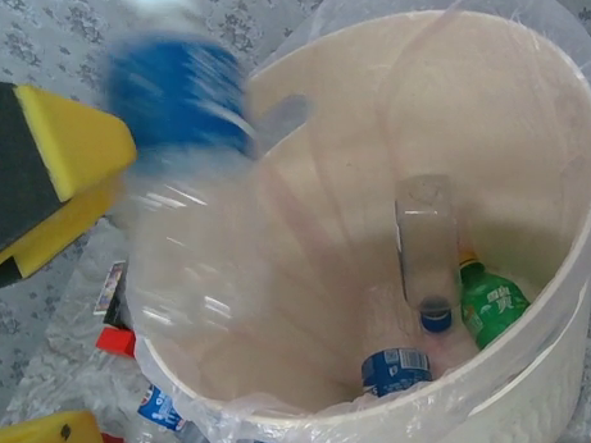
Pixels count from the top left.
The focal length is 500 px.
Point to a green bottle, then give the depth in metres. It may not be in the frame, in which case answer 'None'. [489, 300], 0.432 m
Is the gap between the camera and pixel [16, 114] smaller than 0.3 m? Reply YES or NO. YES
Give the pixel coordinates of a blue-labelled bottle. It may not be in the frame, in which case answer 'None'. [396, 368]
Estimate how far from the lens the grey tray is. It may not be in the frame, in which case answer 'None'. None
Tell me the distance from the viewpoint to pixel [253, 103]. 0.365 m
